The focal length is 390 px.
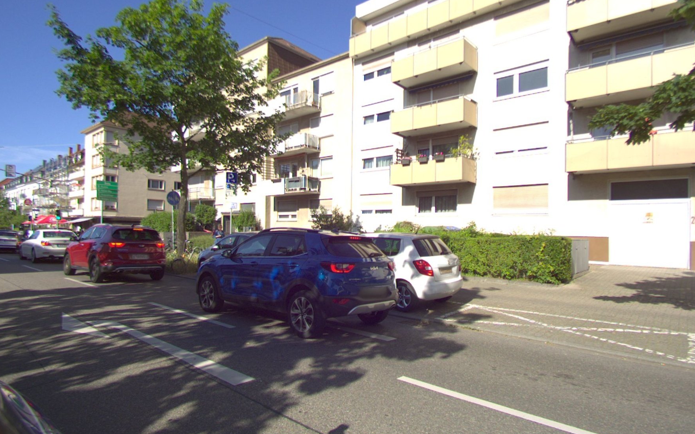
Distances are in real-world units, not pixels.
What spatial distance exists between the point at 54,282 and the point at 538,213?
1793 cm

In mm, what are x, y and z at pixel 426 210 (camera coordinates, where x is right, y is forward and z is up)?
(4320, 21594, 353)

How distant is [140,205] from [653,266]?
55.6 meters

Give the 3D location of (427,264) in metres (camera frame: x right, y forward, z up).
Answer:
(1.52, 7.44, -0.87)

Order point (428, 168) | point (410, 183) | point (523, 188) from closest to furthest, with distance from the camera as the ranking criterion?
1. point (523, 188)
2. point (428, 168)
3. point (410, 183)

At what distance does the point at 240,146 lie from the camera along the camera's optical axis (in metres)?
14.5

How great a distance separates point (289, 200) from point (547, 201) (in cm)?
1715

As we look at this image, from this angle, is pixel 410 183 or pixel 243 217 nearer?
pixel 410 183

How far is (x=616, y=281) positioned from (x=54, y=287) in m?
14.9

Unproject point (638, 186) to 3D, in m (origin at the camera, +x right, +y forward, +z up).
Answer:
(11.21, 15.20, 1.13)

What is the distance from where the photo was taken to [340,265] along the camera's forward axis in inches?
202

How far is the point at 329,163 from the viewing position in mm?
26230

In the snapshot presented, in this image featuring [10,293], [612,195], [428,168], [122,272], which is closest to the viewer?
[10,293]

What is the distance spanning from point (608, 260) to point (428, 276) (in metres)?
12.3

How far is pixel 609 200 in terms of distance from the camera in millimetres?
15689

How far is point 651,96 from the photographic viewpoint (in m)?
5.01

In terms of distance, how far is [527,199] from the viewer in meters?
17.9

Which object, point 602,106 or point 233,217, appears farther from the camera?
point 233,217

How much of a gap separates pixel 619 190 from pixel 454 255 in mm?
11564

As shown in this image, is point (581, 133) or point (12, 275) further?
point (581, 133)

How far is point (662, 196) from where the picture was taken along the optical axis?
48.4ft

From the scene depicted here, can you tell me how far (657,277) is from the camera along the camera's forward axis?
38.3 ft

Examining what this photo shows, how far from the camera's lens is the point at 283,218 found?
29471 millimetres
